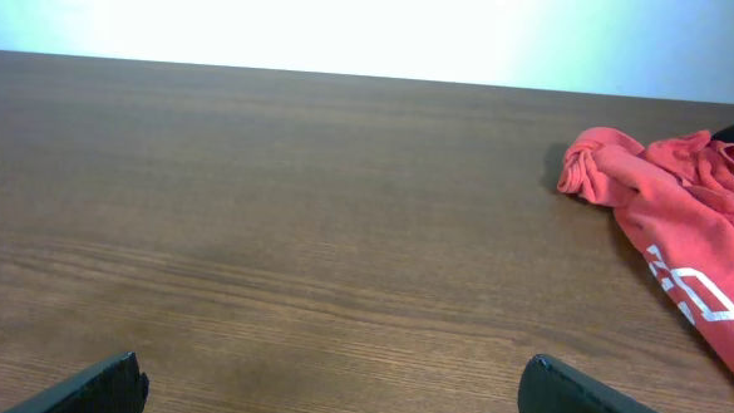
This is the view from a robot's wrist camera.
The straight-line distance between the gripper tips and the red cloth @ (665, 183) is 36 cm.
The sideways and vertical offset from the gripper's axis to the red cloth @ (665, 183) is 27 cm to the right and 3 cm down.
